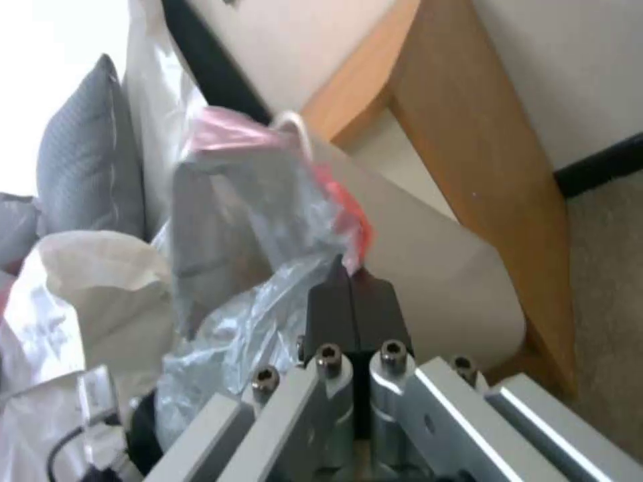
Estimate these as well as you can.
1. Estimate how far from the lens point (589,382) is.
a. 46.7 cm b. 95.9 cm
a.
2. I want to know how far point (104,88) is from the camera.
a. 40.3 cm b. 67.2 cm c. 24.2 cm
b.
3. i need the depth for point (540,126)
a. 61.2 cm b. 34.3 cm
a.
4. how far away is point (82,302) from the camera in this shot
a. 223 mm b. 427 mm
b.
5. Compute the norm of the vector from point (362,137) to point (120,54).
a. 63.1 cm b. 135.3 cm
a.
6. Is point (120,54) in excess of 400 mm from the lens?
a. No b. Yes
b.
